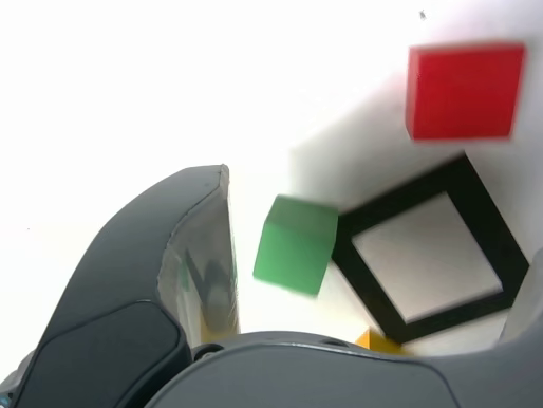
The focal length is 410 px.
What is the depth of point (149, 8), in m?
0.239
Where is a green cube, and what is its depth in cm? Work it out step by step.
Pixel: (294, 244)
Edges: (286, 288), (307, 201)
Apparent size = sqrt((307 - 286)**2 + (288 - 201)**2) = 89 px
True size ~ 5.4 cm
Distance from the camera = focal length * true size / apparent size = 410 * 5.4 / 89 = 24.9 cm
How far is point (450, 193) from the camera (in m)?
0.234
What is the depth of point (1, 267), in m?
0.368
